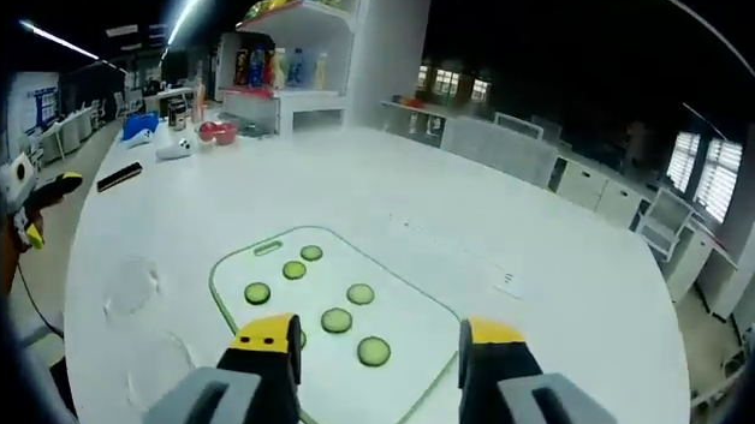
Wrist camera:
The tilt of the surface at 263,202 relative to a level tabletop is 0°.
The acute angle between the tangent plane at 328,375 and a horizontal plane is 0°.
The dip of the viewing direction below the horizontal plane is 30°.
